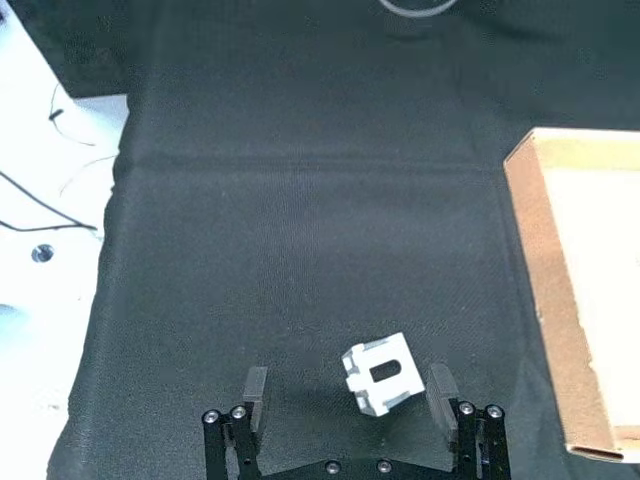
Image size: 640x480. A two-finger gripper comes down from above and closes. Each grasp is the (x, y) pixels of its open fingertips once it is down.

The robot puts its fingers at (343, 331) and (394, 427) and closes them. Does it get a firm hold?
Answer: Yes

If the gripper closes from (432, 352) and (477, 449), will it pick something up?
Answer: No

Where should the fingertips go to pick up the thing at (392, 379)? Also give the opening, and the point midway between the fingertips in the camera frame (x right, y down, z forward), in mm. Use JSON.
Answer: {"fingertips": [[372, 300], [380, 461]], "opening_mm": 87, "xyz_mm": [32, 76, 223]}

